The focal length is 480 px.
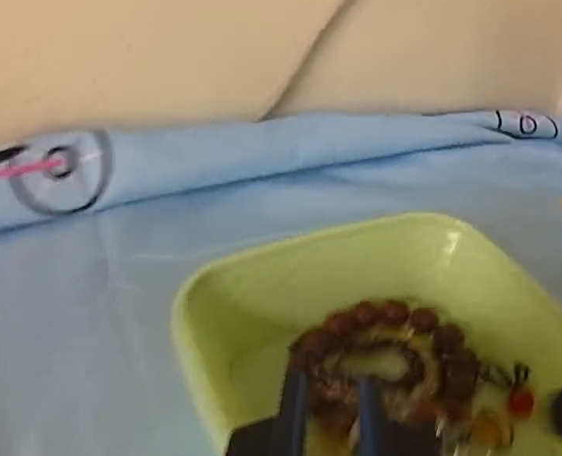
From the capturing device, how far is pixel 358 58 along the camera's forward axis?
369 mm

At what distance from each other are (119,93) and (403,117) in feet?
0.750

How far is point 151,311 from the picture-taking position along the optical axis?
256 mm

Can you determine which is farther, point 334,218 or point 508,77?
point 508,77

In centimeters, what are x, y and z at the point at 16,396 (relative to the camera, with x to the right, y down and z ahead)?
(-13.5, 7.9, 20.4)

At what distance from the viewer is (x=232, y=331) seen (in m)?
0.226

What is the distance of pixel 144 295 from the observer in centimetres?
26.4

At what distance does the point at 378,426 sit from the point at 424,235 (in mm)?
177

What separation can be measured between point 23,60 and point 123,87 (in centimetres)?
7.4

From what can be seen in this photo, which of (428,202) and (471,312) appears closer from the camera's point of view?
(471,312)

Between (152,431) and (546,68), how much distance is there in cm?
51.4

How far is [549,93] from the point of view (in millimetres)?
485

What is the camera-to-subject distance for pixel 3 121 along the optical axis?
0.284m

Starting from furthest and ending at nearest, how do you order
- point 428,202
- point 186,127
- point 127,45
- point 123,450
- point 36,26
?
point 428,202
point 186,127
point 127,45
point 36,26
point 123,450

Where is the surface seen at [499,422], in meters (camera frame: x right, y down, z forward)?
(0.109, 0.096, 0.209)

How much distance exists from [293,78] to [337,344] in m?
0.217

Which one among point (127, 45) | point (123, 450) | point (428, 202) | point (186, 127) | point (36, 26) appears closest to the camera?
point (123, 450)

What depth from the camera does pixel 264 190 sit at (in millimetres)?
348

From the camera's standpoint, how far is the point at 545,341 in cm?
21.3

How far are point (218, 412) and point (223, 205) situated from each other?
0.191 metres

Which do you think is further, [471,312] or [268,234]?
[268,234]

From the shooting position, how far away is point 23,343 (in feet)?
0.749

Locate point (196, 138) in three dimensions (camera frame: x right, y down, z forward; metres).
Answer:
(-0.059, -0.063, 0.330)
